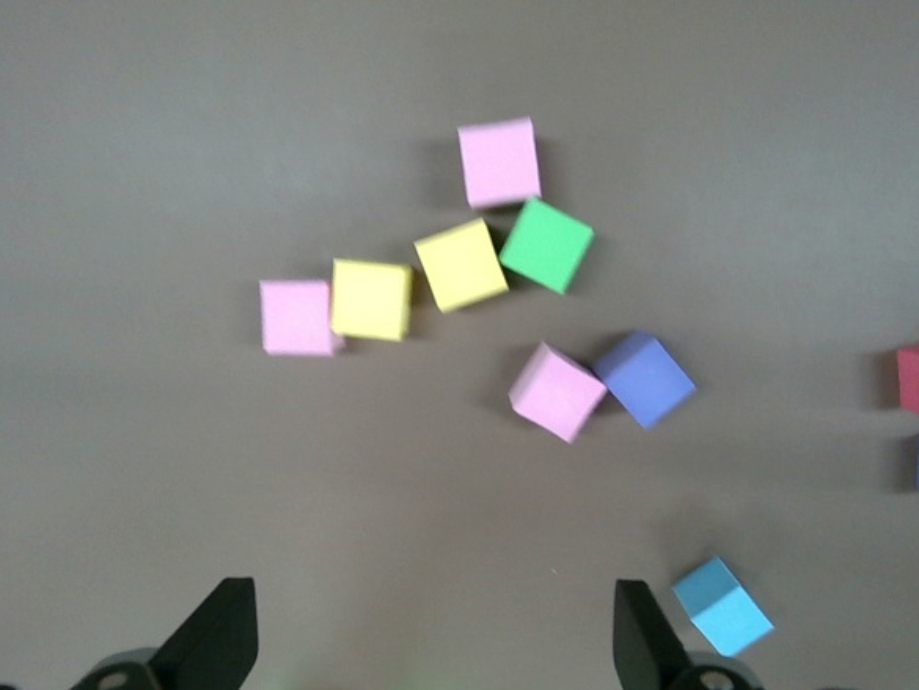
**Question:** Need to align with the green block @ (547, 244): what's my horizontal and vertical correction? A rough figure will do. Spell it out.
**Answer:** seventy-three millimetres to the right; one hundred forty-nine millimetres up

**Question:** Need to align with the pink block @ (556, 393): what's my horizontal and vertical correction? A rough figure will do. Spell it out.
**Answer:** eighty-five millimetres to the right; twenty millimetres up

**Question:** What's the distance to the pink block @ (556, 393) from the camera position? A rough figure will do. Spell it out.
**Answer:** five hundred forty-eight millimetres

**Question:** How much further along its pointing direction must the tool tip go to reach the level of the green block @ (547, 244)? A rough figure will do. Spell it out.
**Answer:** three hundred sixty-nine millimetres

